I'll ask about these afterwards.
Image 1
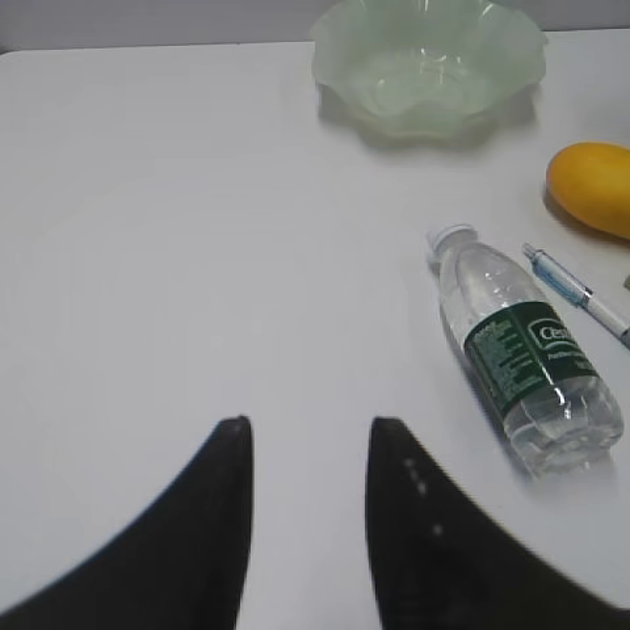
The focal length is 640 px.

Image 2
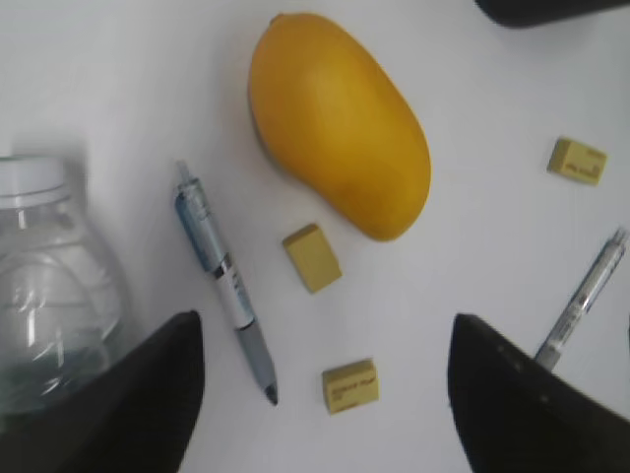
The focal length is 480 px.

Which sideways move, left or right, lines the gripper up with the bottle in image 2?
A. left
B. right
A
